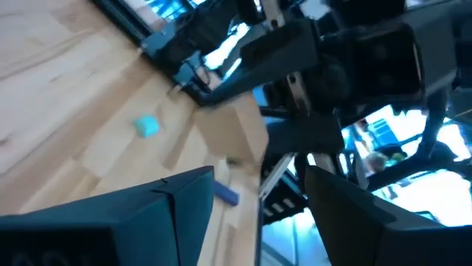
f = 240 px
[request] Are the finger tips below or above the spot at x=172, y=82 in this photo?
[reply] below
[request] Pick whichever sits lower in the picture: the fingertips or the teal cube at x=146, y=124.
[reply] the fingertips
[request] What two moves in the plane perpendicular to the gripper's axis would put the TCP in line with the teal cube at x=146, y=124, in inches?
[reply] left: 6.6 in, down: 2.6 in
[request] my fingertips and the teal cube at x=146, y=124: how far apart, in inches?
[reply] 13.5 in
